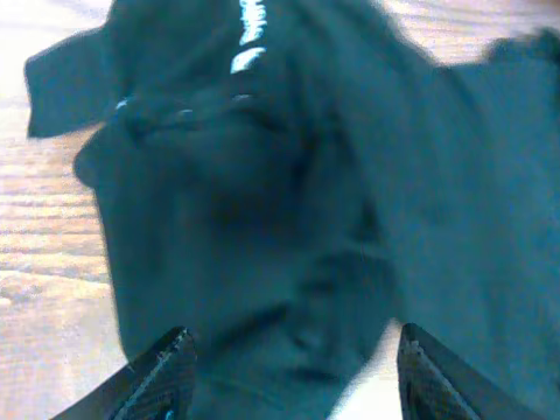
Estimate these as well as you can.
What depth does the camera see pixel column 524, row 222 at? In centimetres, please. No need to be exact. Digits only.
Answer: 28
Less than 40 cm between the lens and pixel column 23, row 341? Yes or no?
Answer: Yes
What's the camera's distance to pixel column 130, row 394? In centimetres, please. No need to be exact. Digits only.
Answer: 6
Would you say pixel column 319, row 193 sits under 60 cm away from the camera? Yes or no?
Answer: Yes
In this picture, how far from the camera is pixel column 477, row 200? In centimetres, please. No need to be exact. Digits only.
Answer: 28
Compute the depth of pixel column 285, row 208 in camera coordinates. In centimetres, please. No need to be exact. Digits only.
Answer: 25
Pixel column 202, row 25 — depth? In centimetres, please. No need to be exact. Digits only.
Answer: 29
